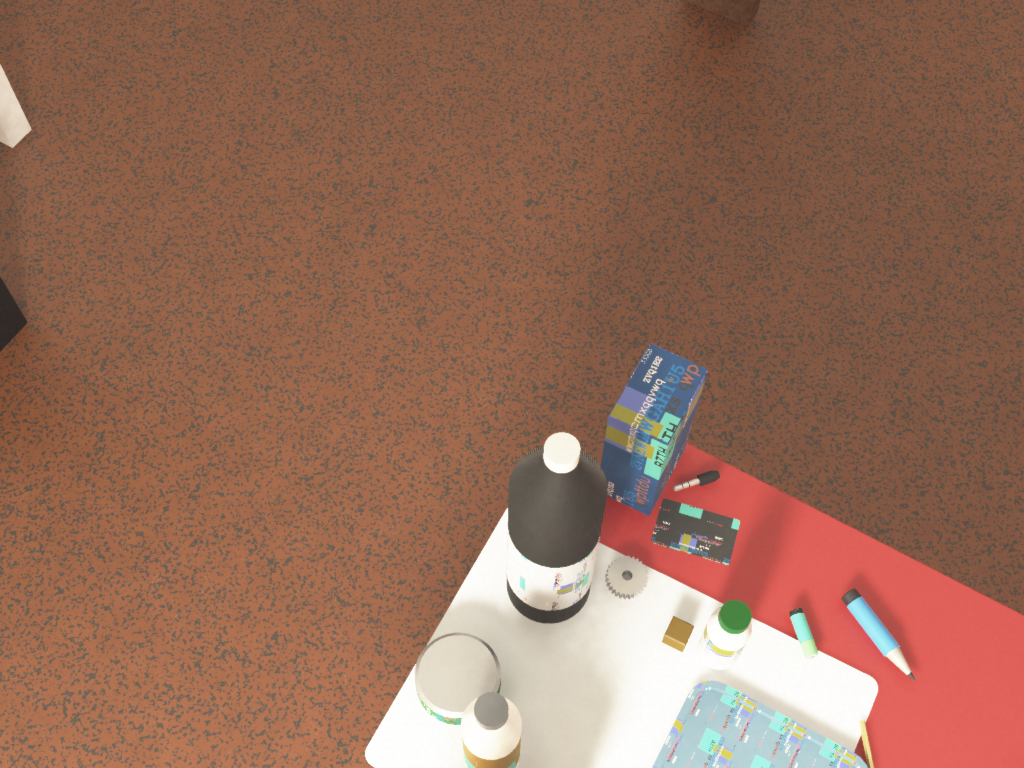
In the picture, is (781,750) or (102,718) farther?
(102,718)

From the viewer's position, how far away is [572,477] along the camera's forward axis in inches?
41.42

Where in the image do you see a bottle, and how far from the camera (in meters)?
[725,635], 1.191 meters

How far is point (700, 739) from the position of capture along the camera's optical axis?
4.013 ft

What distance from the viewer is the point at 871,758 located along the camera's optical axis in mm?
1214

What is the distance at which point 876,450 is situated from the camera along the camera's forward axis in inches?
84.87

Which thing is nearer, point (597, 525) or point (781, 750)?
point (597, 525)

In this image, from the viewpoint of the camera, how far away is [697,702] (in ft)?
4.072

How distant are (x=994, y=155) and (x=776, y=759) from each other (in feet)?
5.478

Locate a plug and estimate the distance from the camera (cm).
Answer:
(699, 480), 135.9 cm

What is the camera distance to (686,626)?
4.130ft

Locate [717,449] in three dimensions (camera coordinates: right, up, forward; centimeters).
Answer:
(35.4, -11.3, 215.3)

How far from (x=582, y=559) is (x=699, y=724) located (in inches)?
8.86

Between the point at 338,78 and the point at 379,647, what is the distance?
1.212m

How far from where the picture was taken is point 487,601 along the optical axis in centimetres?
129.4

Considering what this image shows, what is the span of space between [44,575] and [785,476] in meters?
1.238

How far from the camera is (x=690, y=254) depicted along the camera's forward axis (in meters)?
2.358

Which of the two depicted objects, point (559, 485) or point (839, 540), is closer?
point (559, 485)

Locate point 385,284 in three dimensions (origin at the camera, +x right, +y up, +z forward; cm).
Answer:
(-23.5, 18.4, 231.6)
